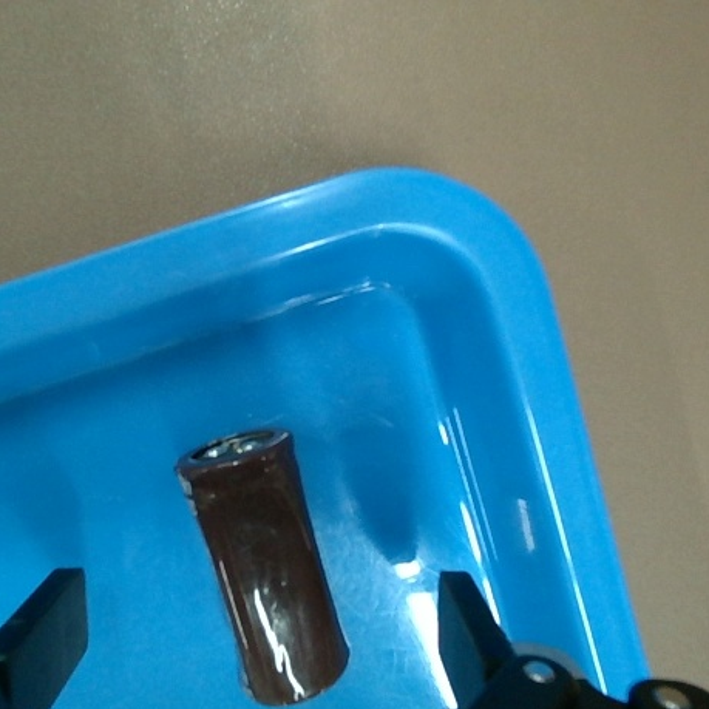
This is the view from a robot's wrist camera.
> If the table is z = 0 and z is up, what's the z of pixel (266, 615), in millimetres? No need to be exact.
28
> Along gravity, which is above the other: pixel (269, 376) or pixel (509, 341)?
pixel (509, 341)
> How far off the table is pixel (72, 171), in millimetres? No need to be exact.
0
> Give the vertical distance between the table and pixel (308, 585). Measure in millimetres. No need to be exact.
27
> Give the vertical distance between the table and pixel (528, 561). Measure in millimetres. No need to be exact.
18
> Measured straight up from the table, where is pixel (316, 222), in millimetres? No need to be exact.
32
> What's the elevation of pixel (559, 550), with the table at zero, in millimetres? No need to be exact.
31
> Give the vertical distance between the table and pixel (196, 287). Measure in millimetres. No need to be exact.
31
